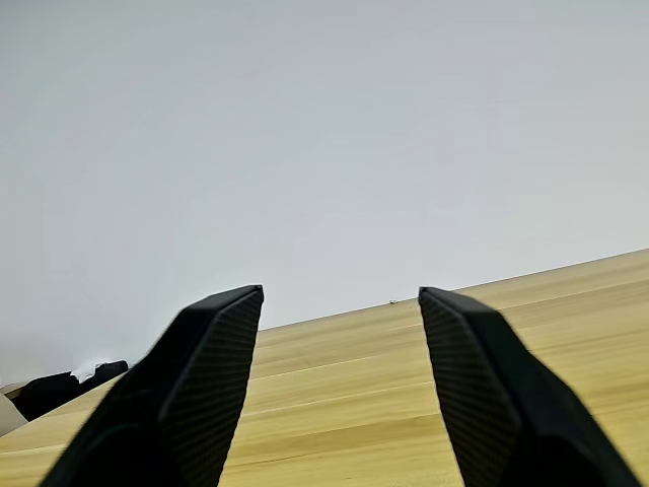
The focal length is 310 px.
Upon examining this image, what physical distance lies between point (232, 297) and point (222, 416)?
2.8cm

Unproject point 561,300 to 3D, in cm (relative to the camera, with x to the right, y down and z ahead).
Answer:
(40.8, 6.5, 54.3)

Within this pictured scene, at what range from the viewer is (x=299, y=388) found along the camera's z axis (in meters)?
0.433

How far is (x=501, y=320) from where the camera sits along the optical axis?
0.224ft

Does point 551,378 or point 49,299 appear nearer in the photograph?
point 551,378

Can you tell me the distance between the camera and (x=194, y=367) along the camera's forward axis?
0.197 ft

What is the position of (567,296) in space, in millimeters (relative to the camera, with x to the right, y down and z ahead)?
(429, 59, 555)

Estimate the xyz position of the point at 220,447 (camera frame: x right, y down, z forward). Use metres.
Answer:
(-0.026, 0.043, 0.072)

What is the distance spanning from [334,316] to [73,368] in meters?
0.790

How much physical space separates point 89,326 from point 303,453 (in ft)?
2.860

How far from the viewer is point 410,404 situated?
337mm

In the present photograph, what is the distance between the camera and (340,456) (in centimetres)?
28.1

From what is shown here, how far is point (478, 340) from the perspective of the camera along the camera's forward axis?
2.52 inches

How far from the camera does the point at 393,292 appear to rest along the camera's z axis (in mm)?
759

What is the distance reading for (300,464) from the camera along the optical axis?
0.927ft

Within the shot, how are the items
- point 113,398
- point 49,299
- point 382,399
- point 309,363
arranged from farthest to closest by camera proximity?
point 49,299 > point 309,363 > point 382,399 > point 113,398

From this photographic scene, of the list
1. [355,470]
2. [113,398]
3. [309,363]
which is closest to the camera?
[113,398]

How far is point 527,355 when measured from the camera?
0.200ft

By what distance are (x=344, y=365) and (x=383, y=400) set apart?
0.124 meters

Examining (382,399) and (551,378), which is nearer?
(551,378)

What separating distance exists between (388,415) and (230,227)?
607 mm

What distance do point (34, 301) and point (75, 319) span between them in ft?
0.423
